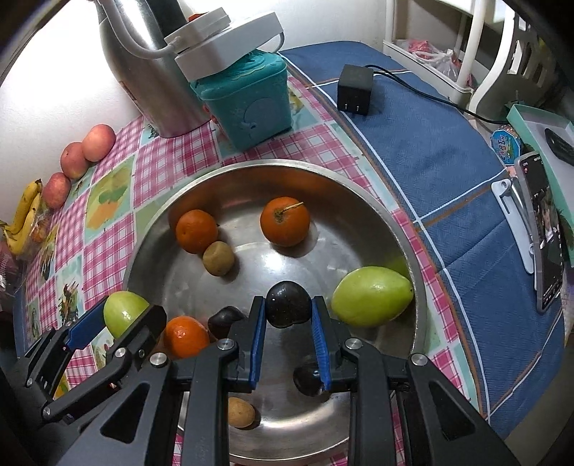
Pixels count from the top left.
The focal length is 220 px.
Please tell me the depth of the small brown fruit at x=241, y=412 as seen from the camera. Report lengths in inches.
4.8 inches.
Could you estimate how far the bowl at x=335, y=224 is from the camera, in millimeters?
168 millimeters.
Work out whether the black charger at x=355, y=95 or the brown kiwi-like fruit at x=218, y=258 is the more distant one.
The black charger.
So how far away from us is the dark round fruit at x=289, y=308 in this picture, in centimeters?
11.3 centimeters.
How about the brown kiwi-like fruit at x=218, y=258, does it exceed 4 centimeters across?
No.
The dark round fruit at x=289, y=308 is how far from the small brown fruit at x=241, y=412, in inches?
3.6 inches.
